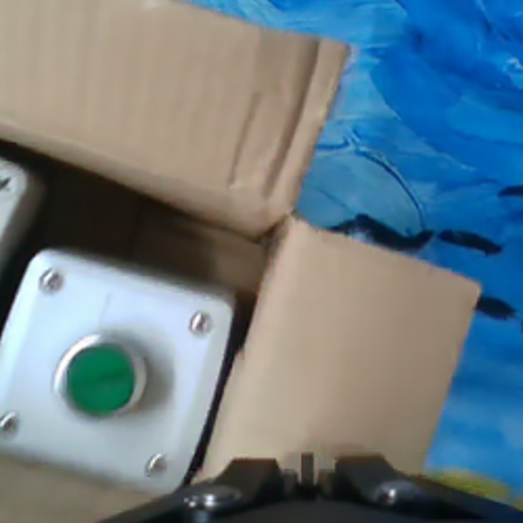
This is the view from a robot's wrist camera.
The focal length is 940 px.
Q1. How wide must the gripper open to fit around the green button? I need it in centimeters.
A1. 2.4

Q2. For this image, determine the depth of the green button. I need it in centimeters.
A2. 31.6

